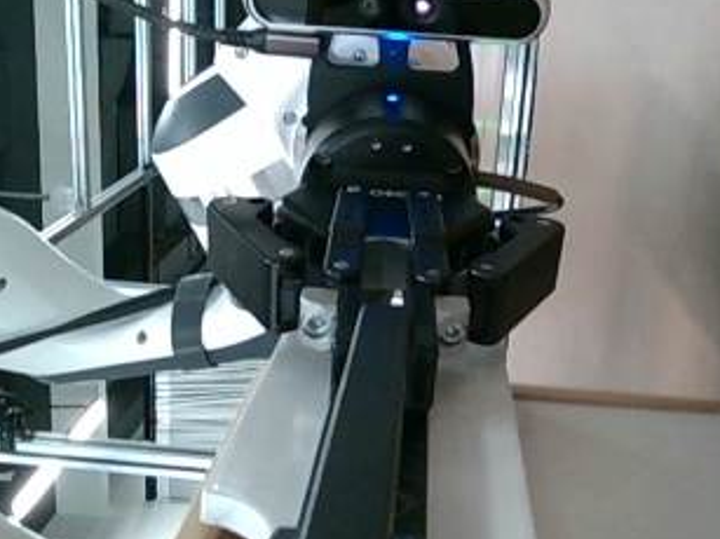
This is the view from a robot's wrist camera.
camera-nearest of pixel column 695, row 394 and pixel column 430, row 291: pixel column 430, row 291
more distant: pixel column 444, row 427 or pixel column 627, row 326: pixel column 627, row 326
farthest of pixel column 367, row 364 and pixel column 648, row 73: pixel column 648, row 73
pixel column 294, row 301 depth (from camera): 274 mm
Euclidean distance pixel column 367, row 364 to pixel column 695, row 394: 323 mm
